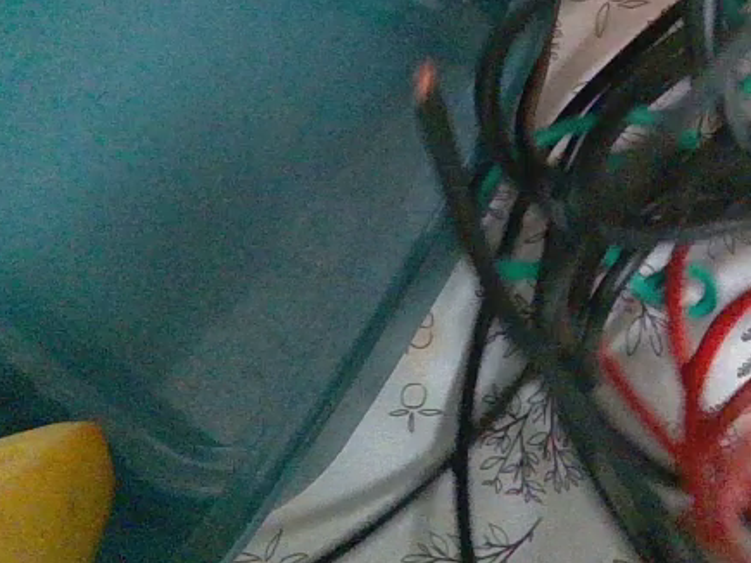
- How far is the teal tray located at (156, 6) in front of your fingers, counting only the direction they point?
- To be level with the teal tray located at (156, 6), the gripper must still advance 5.0 inches.
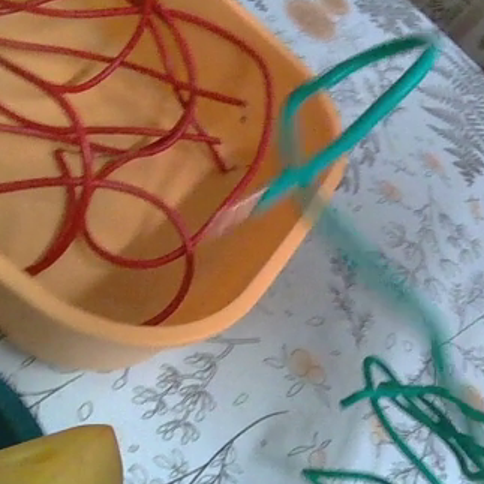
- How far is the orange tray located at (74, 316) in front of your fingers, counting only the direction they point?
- To be level with the orange tray located at (74, 316), the gripper must still advance 2.3 inches.
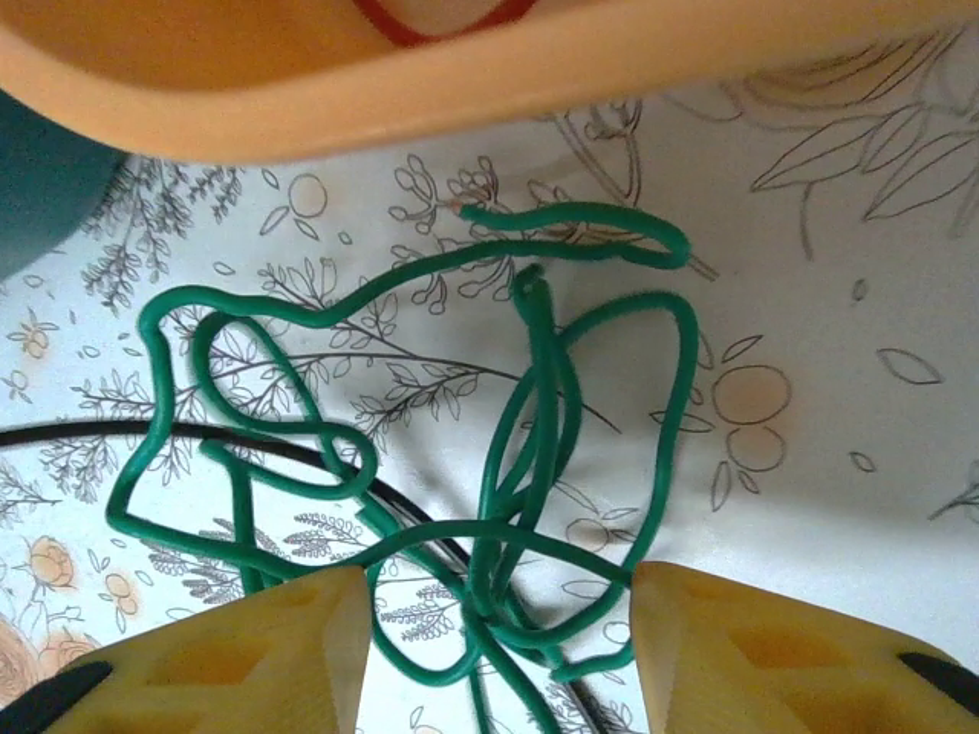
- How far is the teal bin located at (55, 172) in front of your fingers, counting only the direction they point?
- To be level with the teal bin located at (55, 172), the gripper must still advance 2.0 inches.
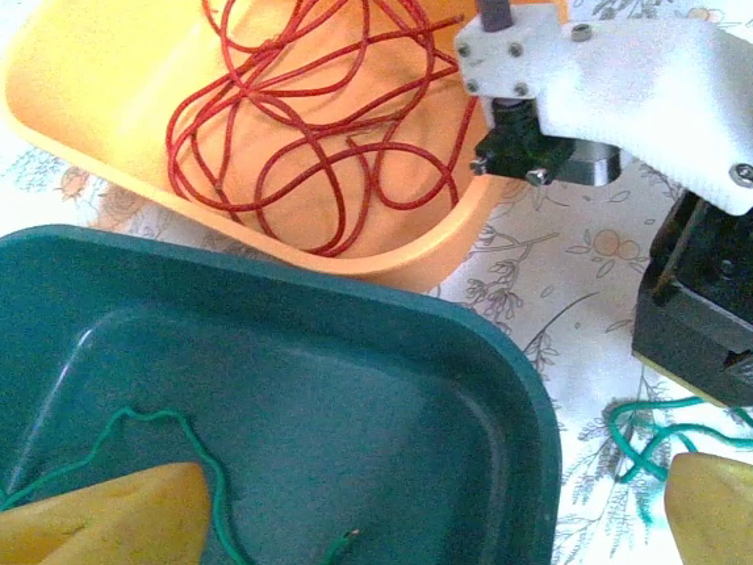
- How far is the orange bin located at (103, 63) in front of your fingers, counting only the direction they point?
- To be level with the orange bin located at (103, 63), the gripper must still advance 9.0 inches.
